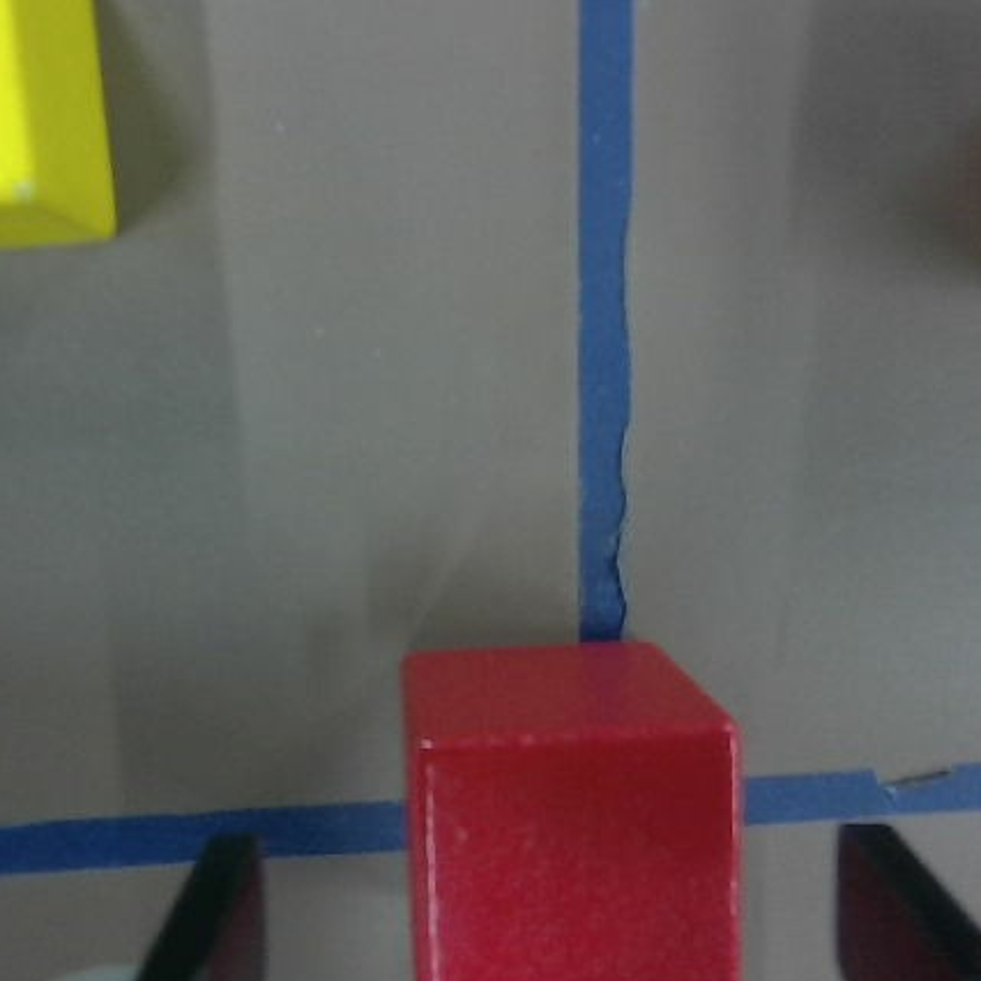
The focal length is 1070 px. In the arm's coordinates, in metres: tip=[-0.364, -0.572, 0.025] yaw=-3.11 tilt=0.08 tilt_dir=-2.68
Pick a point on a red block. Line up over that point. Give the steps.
Red block: at (569, 834)
Where the gripper would land: (542, 863)
Offset right in the image ~ 0.004 m
Offset up in the image ~ 0.005 m
Image right, in the arm's axes = (cos(yaw), sin(yaw)) = (cos(-3.11), sin(-3.11)) = (-1.000, -0.032)
Image up, in the arm's axes = (-sin(yaw), cos(yaw)) = (0.032, -1.000)
Move = offset right * image right + offset up * image up = 0.004 * (-1.000, -0.032) + 0.005 * (0.032, -1.000) = (-0.004, -0.005) m
Goal = tip + move = (-0.364, -0.572) + (-0.004, -0.005) = (-0.368, -0.577) m
Distance to move = sqrt((-0.004)**2 + (-0.005)**2) = 0.006 m
Lined up to begin with (within 0.02 m)? 0.006 < 0.02, so yes
